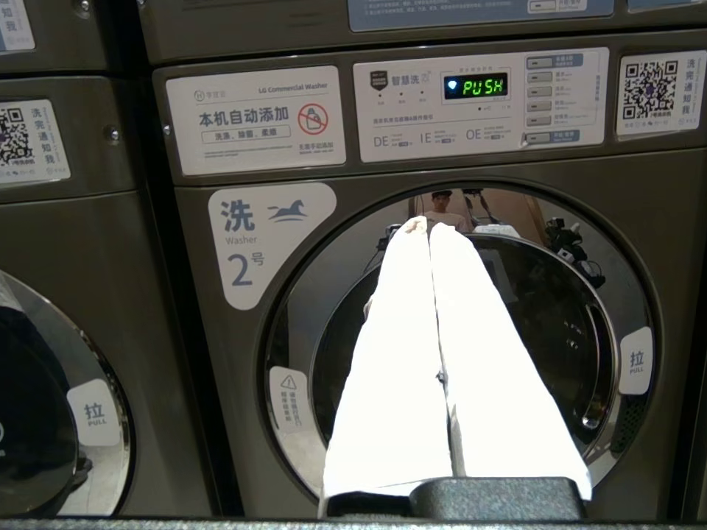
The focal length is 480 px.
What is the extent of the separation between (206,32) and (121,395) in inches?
18.47

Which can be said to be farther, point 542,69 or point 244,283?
point 244,283

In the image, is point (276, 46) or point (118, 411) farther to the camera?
point (118, 411)

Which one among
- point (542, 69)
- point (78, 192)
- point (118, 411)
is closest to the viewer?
point (542, 69)

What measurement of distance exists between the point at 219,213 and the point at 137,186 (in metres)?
0.116

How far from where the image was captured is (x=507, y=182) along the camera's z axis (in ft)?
1.806

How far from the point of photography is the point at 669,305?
23.92 inches

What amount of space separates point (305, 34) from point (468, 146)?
0.206m

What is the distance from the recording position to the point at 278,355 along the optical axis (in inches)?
24.67

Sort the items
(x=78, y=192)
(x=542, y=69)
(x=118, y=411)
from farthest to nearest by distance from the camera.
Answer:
(x=118, y=411)
(x=78, y=192)
(x=542, y=69)

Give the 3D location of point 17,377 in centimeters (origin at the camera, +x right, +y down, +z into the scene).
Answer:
(-43.7, 14.7, 65.3)

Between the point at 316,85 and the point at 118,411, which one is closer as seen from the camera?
the point at 316,85

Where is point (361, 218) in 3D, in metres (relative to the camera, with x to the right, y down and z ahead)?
(0.011, -0.054, 0.565)

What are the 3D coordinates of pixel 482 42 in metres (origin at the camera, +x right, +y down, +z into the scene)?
(0.136, -0.233, 0.496)

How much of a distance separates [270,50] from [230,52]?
42mm

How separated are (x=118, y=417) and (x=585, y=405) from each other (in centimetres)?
64.4

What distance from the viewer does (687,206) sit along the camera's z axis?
564 mm

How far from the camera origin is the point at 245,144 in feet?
1.771

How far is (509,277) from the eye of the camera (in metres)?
0.599

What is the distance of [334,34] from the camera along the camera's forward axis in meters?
0.498

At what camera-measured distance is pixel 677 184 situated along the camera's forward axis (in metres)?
0.555

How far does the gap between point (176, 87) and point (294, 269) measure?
0.235 meters

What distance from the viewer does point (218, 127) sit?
537 mm
